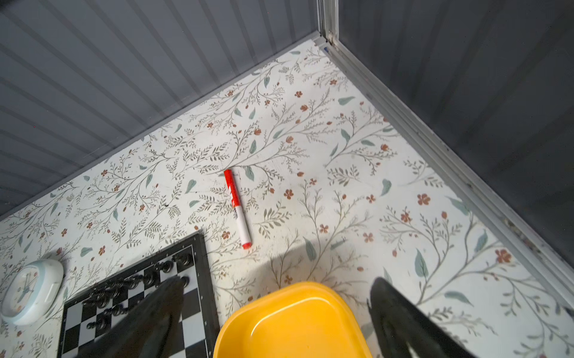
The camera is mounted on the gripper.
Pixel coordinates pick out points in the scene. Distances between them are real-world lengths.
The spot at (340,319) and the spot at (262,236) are 14.9 centimetres apart.
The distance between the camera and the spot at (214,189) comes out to 39.2 centimetres.
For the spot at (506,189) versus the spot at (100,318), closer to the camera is the spot at (506,189).
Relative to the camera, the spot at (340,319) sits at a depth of 25.4 centimetres.
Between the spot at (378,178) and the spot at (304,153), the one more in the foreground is the spot at (378,178).
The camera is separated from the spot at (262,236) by 32.9 centimetres.
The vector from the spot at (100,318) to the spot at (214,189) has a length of 26.2 centimetres.
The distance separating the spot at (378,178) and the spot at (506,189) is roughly 16.5 centimetres.
